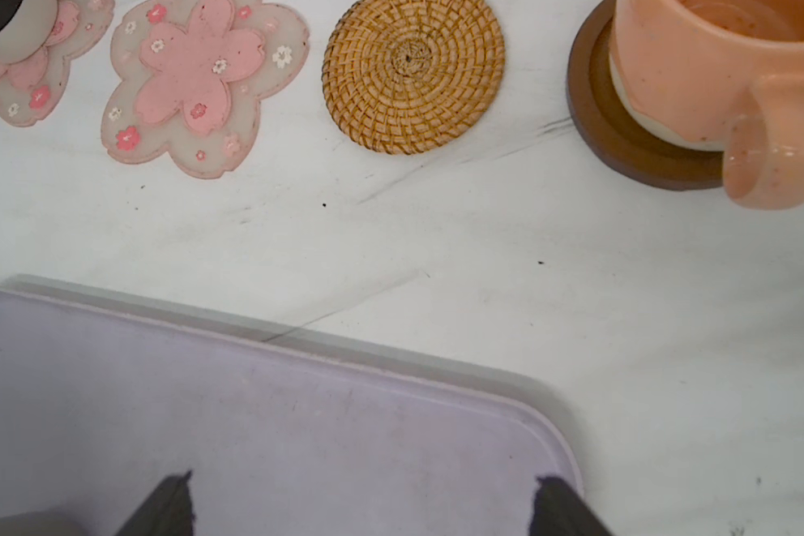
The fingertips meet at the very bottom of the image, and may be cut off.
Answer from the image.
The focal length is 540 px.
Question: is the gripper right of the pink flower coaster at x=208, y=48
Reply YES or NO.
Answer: YES

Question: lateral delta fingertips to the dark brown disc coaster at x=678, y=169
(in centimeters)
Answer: right: 14.6

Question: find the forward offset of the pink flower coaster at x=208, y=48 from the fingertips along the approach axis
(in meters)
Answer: 0.309

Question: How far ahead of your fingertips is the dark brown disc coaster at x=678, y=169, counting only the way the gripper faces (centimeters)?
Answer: 17.2

